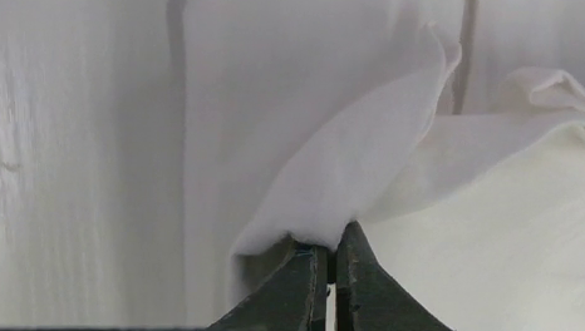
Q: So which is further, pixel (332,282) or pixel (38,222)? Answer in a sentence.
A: In this photo, of pixel (332,282) and pixel (38,222), the more distant one is pixel (38,222).
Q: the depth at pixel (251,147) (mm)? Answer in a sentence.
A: The distance between the lens and pixel (251,147) is 217 millimeters.
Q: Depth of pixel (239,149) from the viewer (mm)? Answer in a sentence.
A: Seen from the camera, pixel (239,149) lies at a depth of 216 millimeters.
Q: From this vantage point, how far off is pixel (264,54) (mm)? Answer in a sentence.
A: Relative to the camera, pixel (264,54) sits at a depth of 211 millimeters.
